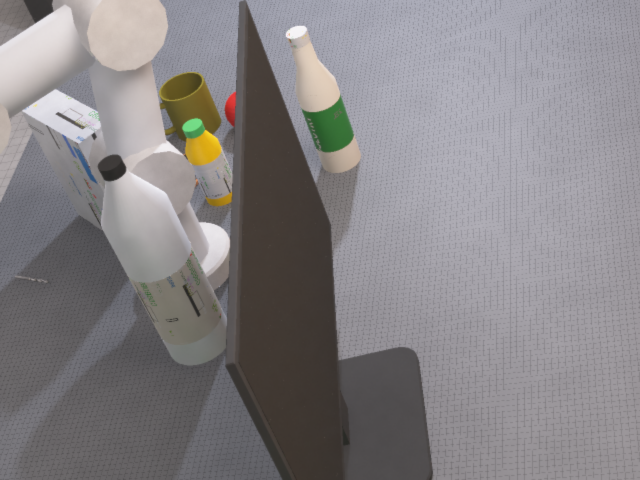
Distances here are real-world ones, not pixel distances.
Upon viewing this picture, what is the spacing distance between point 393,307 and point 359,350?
0.079 meters

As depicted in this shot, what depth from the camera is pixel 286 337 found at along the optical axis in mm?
1176

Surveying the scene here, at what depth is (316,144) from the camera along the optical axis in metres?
1.806

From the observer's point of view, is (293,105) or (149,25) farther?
(293,105)

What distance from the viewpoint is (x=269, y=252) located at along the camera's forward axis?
1.191 metres

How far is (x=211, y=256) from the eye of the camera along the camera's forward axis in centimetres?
171.1

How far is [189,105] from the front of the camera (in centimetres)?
195.0

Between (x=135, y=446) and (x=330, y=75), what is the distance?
586mm

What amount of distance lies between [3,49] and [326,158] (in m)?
0.518

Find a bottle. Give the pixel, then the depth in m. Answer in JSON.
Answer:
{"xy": [208, 163], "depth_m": 1.797}

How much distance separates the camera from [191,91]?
2018 millimetres

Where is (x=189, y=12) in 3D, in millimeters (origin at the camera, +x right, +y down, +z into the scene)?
(-245, -427, 2319)

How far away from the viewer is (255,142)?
49.26 inches

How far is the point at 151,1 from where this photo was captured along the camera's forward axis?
4.821ft

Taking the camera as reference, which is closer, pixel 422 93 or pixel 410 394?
pixel 410 394

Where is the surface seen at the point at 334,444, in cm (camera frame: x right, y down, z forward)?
(1.5, 21.2, 128.2)

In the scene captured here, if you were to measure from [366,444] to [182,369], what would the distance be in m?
0.310

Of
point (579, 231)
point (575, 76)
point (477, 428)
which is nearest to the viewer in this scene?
point (477, 428)
